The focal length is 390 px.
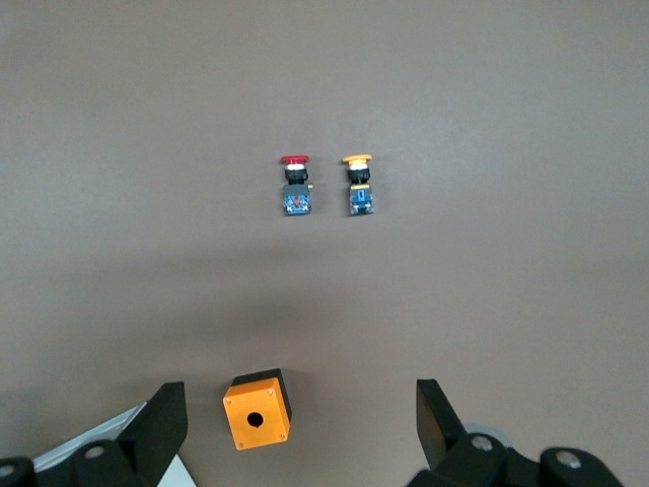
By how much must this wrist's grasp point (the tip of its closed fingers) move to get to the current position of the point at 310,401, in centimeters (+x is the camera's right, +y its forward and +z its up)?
(-1.3, 42.1, -17.3)

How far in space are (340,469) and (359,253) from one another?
0.337m

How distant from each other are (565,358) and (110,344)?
2.200 ft

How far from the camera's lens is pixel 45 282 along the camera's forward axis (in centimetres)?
57.1

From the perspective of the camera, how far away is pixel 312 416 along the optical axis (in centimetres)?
58.8

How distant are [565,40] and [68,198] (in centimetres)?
71.1

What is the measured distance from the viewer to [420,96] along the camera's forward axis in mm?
524

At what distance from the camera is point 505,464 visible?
0.098 metres

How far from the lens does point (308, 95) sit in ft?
1.733

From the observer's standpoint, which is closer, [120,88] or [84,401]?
[120,88]

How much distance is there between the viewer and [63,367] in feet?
1.930

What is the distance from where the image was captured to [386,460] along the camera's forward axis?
1.950ft

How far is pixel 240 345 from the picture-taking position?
22.67 inches

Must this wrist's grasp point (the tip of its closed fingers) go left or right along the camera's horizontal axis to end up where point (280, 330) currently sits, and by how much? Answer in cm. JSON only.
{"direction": "left", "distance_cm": 5.7}

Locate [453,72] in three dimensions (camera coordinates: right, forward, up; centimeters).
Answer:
(16.9, 51.9, 22.9)

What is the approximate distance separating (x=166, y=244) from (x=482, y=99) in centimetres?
47.9

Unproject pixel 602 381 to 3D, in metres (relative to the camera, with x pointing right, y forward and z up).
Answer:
(0.404, 0.569, -0.200)

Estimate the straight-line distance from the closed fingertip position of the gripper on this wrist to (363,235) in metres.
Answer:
0.399

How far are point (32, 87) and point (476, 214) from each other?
0.636m

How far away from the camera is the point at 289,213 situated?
0.524 meters

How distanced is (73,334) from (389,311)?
0.471 meters

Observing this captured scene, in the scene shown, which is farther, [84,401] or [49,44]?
[84,401]

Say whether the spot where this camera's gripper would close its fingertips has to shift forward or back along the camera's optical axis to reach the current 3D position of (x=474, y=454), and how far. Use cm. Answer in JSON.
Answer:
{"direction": "back", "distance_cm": 6.4}

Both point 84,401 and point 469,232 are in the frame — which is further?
point 84,401

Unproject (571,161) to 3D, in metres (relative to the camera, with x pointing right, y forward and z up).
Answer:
(0.333, 0.529, 0.113)
